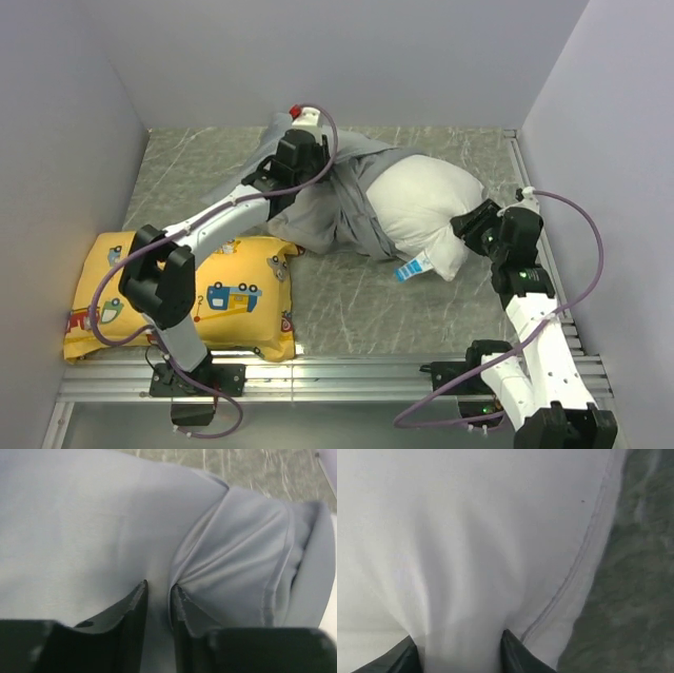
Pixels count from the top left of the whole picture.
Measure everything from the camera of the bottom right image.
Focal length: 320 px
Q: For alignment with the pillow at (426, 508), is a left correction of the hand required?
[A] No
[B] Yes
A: [B] Yes
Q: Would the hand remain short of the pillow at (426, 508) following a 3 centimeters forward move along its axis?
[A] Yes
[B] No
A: [A] Yes
